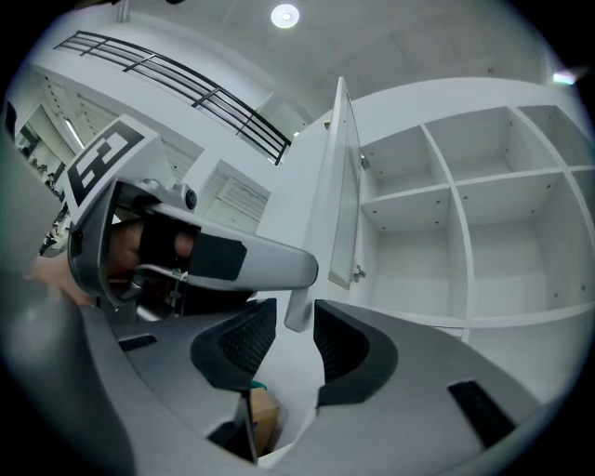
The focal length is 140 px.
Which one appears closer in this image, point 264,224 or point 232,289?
point 232,289

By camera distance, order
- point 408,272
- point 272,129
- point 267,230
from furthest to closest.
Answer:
1. point 272,129
2. point 267,230
3. point 408,272

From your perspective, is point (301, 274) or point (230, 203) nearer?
point (301, 274)

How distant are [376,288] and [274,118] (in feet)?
14.064

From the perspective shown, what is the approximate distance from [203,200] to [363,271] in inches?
135.71

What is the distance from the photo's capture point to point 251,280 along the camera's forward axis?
0.219ft

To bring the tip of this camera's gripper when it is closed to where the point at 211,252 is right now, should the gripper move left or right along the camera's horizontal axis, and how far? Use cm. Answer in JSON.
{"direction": "left", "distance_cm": 3.1}

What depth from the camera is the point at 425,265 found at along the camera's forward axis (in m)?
0.386

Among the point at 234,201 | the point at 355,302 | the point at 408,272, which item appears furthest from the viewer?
the point at 234,201

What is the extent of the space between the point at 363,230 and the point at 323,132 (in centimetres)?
165.8

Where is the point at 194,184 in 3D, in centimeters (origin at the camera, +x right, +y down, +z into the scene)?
(-102.0, -49.5, 120.6)

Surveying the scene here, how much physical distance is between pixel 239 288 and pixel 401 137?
710mm

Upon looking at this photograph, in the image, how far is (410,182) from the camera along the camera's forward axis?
525 mm

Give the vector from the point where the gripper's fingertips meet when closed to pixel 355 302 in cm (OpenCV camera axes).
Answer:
(17.2, 13.8, 24.1)

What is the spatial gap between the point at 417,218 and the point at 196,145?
1991 mm

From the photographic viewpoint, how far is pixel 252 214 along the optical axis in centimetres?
302.3

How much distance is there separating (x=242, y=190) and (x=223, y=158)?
83.7 centimetres

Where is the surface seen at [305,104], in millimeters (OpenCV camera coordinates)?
(250, -3246, 2805)

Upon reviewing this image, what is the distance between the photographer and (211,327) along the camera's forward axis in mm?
51

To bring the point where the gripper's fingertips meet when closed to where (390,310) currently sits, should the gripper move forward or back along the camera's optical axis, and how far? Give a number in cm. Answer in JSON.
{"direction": "forward", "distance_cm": 30.5}

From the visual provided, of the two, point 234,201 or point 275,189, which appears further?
point 234,201

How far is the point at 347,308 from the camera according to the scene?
0.281 ft

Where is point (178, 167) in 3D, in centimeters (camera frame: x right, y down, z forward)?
(-214.3, -120.7, 201.0)

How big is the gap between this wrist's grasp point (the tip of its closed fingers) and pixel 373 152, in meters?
0.698

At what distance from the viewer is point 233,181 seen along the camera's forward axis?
1.987 meters

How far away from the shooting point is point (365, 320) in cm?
6.9

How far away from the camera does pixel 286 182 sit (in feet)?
5.342
